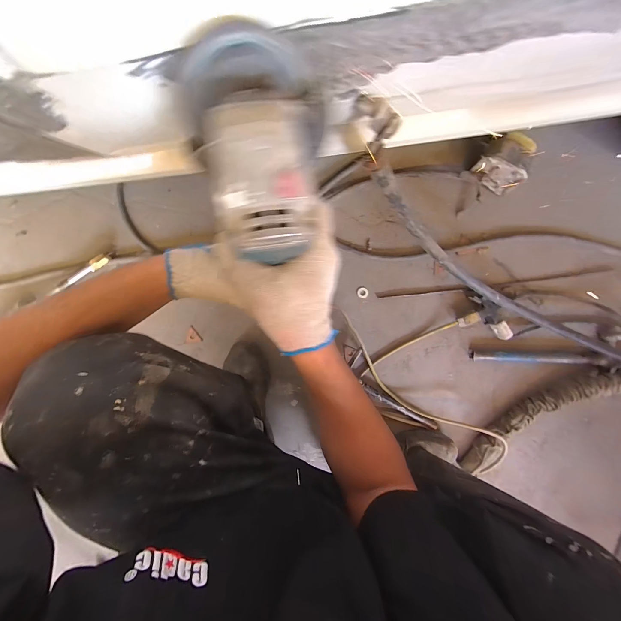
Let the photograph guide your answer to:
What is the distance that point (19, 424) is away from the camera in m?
0.185

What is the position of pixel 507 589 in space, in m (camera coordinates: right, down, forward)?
(0.166, 0.235, 0.229)

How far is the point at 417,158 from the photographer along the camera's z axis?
576 millimetres

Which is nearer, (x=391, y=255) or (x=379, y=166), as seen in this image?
(x=379, y=166)

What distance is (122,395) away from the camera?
20.2cm

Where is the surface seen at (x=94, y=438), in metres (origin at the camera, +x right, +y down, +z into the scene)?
(-0.150, 0.089, 0.189)

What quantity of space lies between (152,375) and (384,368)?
0.489 metres

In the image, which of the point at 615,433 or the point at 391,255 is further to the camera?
the point at 615,433

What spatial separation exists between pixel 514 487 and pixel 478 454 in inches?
5.66

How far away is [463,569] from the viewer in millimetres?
227

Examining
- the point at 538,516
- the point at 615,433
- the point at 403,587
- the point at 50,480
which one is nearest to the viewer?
the point at 50,480

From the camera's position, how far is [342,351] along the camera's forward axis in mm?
612

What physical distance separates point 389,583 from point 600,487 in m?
0.843

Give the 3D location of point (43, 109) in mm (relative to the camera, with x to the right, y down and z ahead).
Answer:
(-197, -149, 201)

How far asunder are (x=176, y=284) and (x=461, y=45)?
284mm

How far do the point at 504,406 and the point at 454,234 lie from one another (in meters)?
0.403

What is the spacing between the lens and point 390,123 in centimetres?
23.1

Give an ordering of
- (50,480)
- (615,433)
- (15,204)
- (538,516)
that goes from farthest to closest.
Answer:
(615,433) → (15,204) → (538,516) → (50,480)

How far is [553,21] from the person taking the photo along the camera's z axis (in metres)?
0.167

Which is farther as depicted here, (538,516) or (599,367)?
(599,367)

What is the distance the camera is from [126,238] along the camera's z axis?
0.597m

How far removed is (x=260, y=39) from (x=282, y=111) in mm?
39

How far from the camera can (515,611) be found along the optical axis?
0.724 feet
